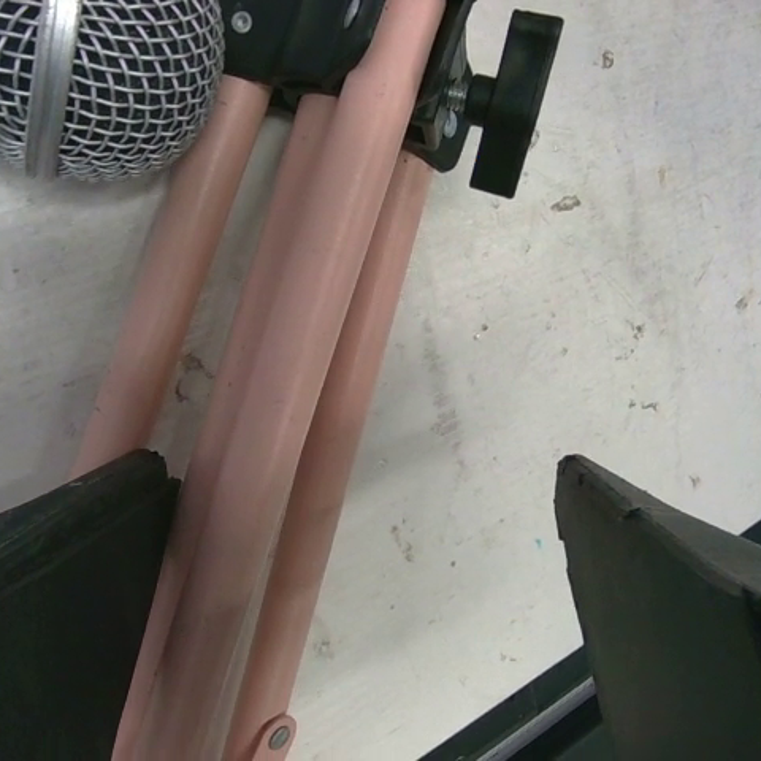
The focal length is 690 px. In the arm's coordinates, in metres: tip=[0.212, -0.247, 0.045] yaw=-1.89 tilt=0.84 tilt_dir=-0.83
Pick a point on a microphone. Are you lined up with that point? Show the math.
Microphone: pixel (70, 83)
Spot straight below the gripper: (339, 456)
Offset right in the image ≈ -0.055 m
Offset up in the image ≈ 0.069 m
Image right, in the arm's axes = (cos(yaw), sin(yaw)) = (cos(-1.89), sin(-1.89)) = (-0.314, -0.949)
Image up, in the arm's axes = (-sin(yaw), cos(yaw)) = (0.949, -0.314)
Move = offset right * image right + offset up * image up = -0.055 * (-0.314, -0.949) + 0.069 * (0.949, -0.314) = (0.083, 0.031) m
Target = tip + move = (0.212, -0.247) + (0.083, 0.031) = (0.295, -0.216) m
Length of the move = sqrt(0.083^2 + 0.031^2) = 0.089 m
Lined up (within 0.02 m)? 0.089 >= 0.02, so no
